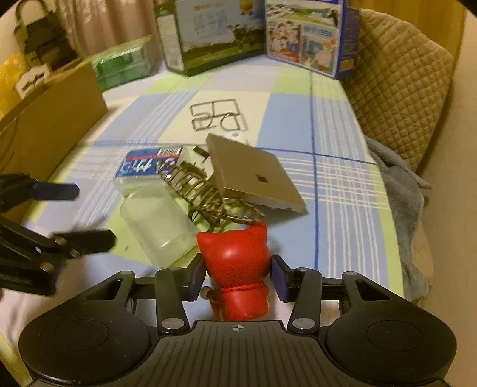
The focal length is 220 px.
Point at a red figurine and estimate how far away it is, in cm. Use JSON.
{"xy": [235, 255], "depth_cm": 12.2}
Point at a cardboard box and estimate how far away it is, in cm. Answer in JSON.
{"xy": [313, 35], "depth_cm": 37.5}
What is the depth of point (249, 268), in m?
0.122
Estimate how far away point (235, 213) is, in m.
0.181
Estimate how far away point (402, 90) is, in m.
0.451
